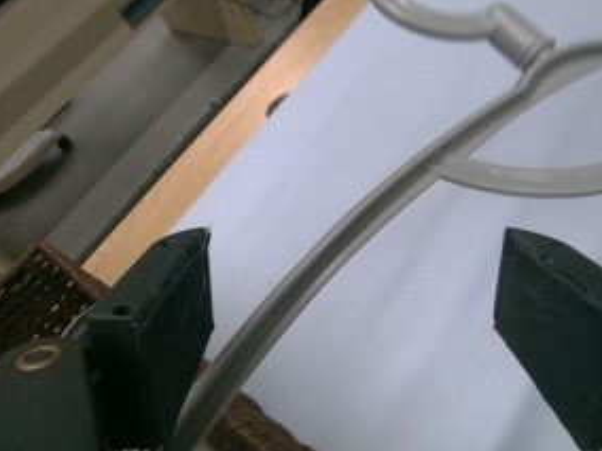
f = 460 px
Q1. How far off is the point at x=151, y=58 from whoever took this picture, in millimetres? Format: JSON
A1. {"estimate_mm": 1957}

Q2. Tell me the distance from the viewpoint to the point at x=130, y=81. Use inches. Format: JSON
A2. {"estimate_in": 75.3}

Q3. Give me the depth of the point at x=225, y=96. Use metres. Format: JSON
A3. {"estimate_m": 1.625}

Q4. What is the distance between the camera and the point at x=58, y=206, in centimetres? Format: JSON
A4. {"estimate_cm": 161.1}

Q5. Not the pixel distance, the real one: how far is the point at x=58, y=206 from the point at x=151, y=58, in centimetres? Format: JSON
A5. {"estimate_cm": 75.9}

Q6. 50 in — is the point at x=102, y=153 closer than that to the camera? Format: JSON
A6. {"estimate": false}

